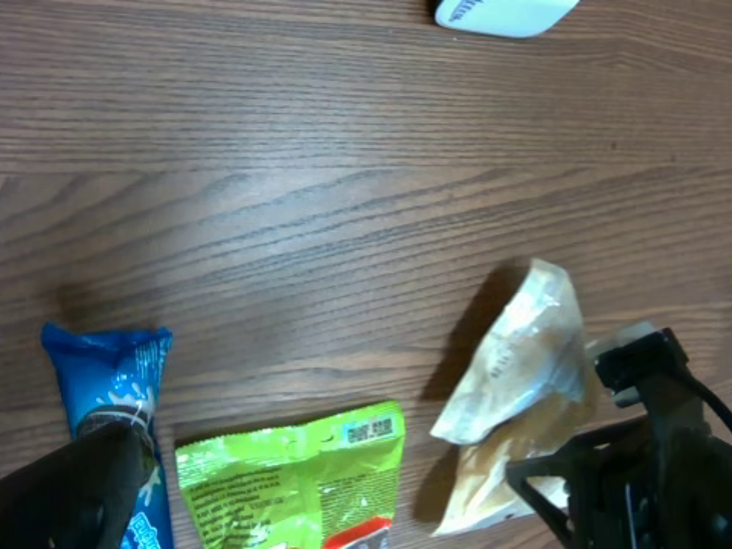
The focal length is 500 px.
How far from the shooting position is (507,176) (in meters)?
0.36

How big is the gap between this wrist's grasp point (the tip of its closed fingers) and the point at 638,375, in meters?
0.22

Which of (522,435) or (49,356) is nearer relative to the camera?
(49,356)

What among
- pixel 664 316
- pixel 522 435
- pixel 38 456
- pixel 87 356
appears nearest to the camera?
pixel 87 356

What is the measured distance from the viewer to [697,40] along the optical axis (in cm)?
41.0

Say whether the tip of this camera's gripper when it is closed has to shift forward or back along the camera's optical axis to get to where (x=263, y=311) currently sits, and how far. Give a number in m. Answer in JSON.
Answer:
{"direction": "forward", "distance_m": 0.216}

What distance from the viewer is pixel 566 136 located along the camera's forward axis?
0.37 m

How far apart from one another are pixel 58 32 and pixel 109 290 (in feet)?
0.46

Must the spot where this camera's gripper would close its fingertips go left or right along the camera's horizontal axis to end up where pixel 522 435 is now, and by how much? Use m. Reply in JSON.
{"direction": "right", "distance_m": 0.107}

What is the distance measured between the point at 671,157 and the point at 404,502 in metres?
0.36

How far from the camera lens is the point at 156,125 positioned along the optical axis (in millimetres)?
286

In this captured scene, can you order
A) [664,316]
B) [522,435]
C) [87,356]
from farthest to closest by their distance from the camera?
[664,316] > [522,435] > [87,356]

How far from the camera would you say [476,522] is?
0.35 metres

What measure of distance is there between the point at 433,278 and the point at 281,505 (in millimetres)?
174

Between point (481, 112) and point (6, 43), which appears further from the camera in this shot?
point (481, 112)

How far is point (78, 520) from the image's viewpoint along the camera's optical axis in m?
0.08

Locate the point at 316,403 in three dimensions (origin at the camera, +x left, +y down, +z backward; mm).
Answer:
(32, 84, -325)

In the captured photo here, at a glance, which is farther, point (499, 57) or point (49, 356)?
point (499, 57)

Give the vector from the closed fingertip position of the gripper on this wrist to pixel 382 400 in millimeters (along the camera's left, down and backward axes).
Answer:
(-7, 52, -244)

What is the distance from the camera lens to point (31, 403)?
27.5cm

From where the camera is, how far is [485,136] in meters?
0.35

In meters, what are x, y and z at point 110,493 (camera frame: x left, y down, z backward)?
(0.043, 0.037, -0.085)

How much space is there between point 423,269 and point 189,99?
0.18 meters

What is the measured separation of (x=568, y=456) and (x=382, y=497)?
130mm

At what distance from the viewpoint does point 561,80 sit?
0.37 metres

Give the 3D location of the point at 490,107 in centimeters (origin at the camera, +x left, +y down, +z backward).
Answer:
(-9.0, -12.0, -35.1)

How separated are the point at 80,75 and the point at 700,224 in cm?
48.1
